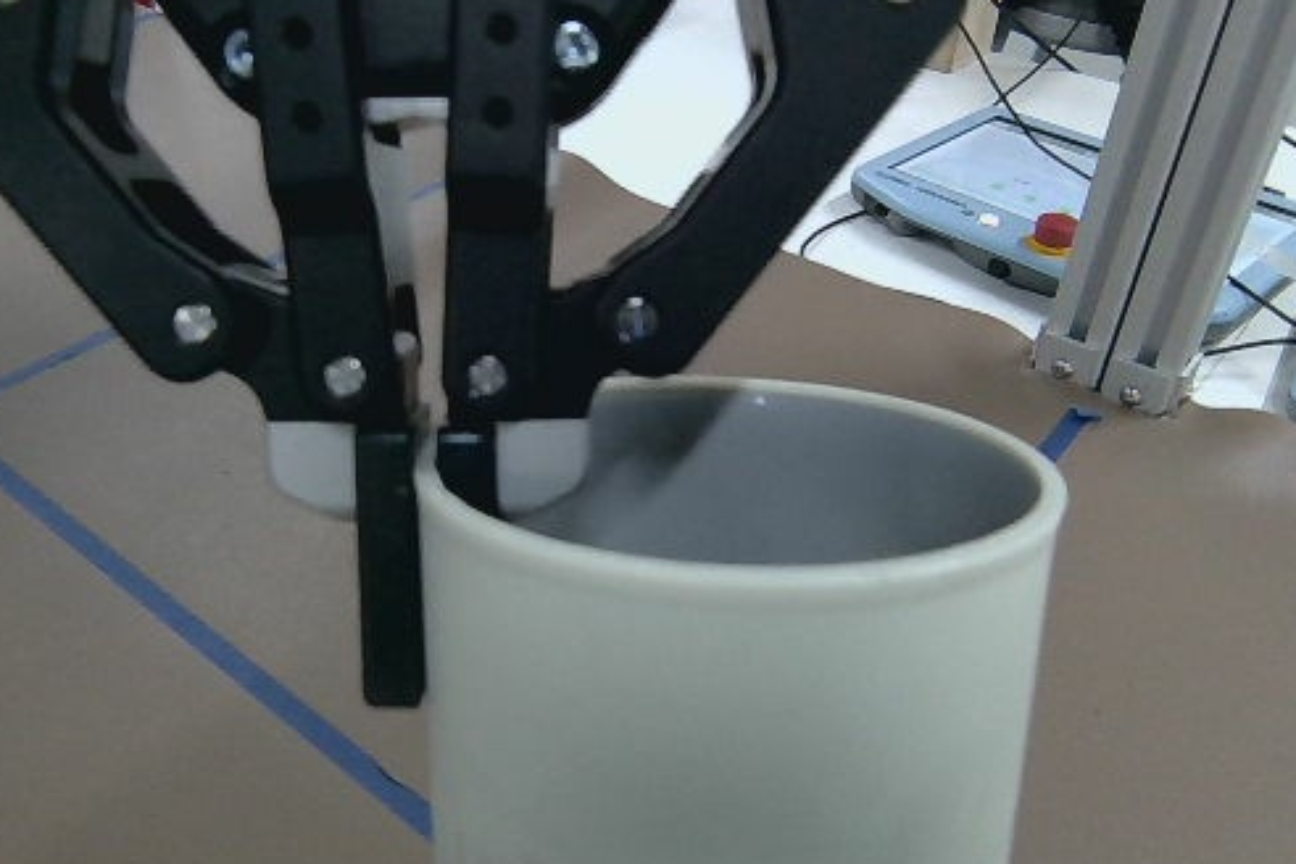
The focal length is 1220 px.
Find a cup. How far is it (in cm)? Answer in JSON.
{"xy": [728, 678], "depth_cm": 13.5}
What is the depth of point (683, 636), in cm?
13.4
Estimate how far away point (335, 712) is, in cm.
42.2
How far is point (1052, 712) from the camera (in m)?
0.43
